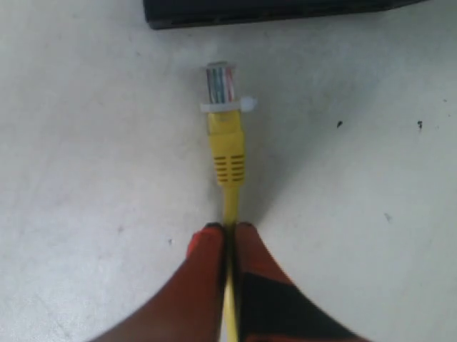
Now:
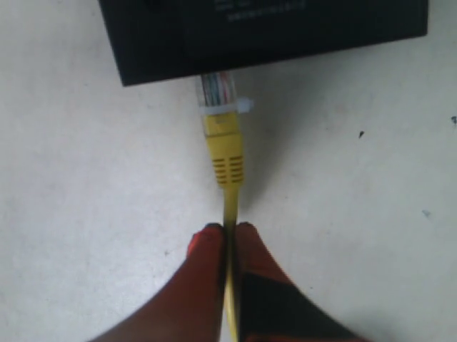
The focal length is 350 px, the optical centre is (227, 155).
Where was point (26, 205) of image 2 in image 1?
out of view
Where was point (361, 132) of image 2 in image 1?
[339, 122]
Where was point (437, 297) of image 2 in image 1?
[388, 311]
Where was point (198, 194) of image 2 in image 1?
[171, 162]
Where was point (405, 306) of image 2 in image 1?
[358, 319]
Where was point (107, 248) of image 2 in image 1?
[51, 215]
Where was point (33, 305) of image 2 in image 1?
out of view
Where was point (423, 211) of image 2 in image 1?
[384, 213]
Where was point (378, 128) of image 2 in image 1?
[355, 121]
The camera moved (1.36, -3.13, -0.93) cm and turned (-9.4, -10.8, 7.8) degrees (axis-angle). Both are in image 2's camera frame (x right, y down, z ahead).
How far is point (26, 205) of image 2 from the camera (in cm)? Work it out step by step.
Match in image 1: out of view, so can't triangulate
Depth ≈ 13.4 cm
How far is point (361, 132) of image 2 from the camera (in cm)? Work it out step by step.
Match in image 1: (339, 122)
Lens distortion: small
With the camera's turn undone = (339, 122) rotated by (9.4, 10.8, -7.8) degrees = (412, 35)
Parallax in y = 35 - 132 = -97 px
Pixels from centre = 35 - 155 = -120 px
Depth = (focal length · move down - pixels from centre · move ahead) / parallax = (350 · (-3.13) - (-120) · (-0.93)) / (-97) = (-1095.5 - 111.6) / (-97) = -1207.1 / (-97) = 12.4 cm
